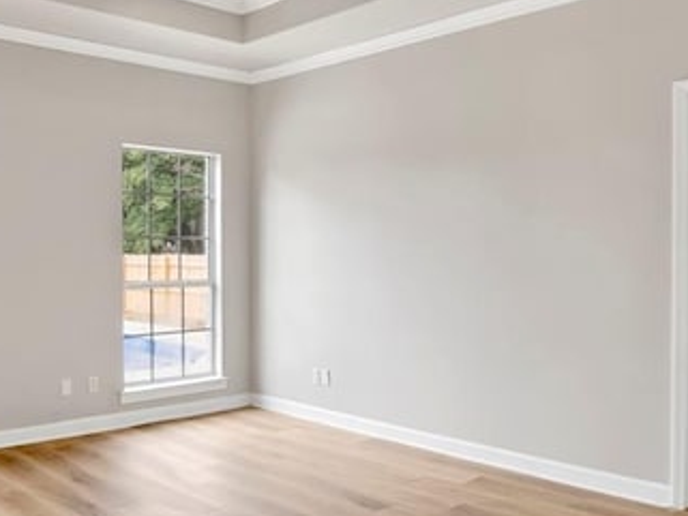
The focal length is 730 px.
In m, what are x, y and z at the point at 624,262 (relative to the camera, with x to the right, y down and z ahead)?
(1.48, 0.02, 4.17)

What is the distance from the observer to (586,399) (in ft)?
14.1

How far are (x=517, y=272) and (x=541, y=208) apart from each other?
1.33ft

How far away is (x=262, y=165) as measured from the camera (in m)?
6.09

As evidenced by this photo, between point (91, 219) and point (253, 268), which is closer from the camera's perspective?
point (91, 219)

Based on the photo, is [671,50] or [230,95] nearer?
[671,50]

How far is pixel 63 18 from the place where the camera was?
4.49 meters

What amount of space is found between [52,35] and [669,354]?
4264 mm

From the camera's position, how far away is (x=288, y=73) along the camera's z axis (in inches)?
231

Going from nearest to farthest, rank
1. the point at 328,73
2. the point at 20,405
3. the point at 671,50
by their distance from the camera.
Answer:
1. the point at 671,50
2. the point at 20,405
3. the point at 328,73

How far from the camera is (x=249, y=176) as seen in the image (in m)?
6.16

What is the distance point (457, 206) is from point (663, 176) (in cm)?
123

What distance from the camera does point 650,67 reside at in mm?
4070

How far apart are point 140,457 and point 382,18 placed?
321 cm

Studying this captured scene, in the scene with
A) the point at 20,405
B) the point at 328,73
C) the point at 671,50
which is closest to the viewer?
the point at 671,50

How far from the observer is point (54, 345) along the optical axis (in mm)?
4905

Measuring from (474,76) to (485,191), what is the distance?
74 centimetres

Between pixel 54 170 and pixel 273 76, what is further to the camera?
pixel 273 76

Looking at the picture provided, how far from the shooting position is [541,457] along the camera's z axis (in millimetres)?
4474

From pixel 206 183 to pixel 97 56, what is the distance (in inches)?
54.6

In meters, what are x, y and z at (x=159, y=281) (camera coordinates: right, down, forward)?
(-1.47, 0.19, 5.65)

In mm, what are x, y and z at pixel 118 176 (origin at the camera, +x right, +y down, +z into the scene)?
(-1678, -608, 5246)

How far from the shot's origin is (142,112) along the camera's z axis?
17.7ft
